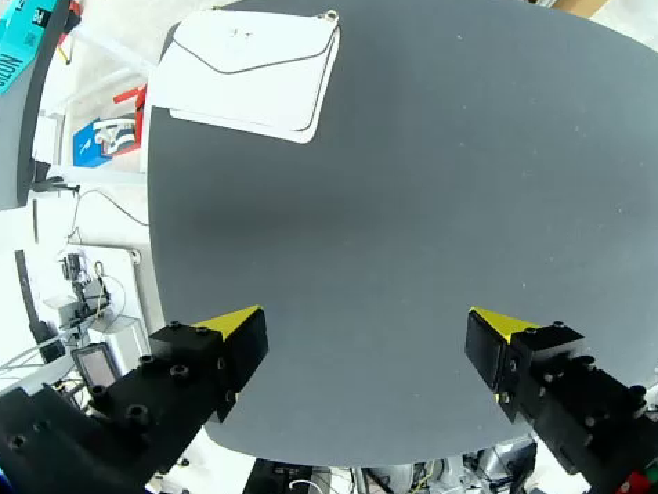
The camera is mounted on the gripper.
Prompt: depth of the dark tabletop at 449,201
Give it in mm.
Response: Its depth is about 297 mm.

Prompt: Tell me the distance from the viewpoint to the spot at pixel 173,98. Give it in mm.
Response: I'd estimate 252 mm.

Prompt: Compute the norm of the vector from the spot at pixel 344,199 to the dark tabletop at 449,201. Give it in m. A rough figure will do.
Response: Somewhere around 0.12 m.

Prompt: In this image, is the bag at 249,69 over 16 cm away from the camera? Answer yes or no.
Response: yes

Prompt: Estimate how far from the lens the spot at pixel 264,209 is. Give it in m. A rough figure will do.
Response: Around 0.32 m.

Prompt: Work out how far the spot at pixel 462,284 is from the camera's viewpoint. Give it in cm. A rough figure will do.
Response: 31 cm from the camera.

